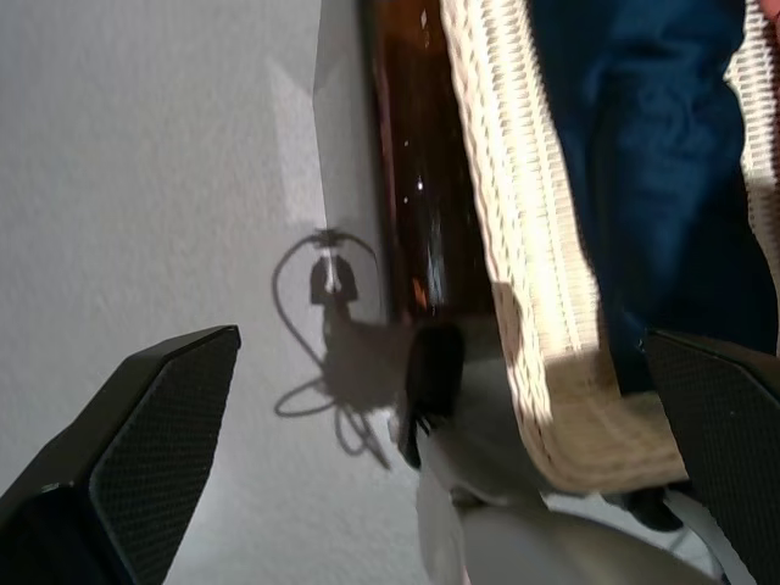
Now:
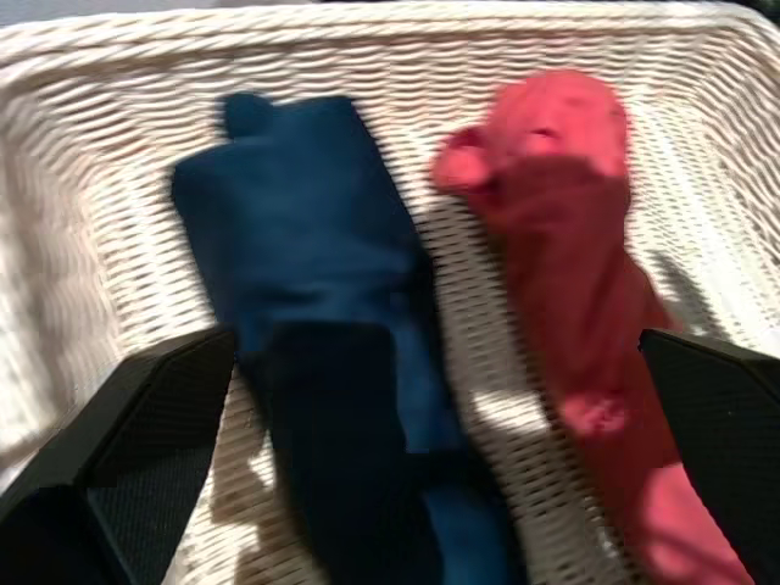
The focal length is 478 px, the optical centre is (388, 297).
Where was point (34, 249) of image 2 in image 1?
out of view
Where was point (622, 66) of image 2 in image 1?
out of view
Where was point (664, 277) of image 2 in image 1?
out of view
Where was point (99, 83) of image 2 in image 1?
out of view
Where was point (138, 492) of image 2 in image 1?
on the gripper
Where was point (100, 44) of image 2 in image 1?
out of view
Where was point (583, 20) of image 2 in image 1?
out of view
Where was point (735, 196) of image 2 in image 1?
out of view
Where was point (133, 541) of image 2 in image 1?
on the gripper
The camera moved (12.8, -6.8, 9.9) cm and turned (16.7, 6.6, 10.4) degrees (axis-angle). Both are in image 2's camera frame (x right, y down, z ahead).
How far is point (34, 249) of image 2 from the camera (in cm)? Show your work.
Same point in image 1: out of view, so can't triangulate
Depth by eye ≈ 16.8 cm
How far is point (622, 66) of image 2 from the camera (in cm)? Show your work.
Same point in image 1: out of view, so can't triangulate
Depth by eye ≈ 27.7 cm
